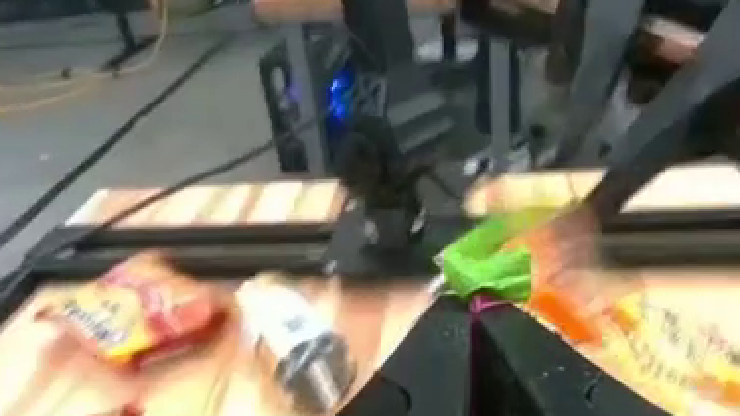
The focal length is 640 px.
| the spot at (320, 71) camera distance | 196 cm |
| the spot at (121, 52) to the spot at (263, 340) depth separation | 407 cm |
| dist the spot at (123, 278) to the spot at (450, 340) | 53 cm |
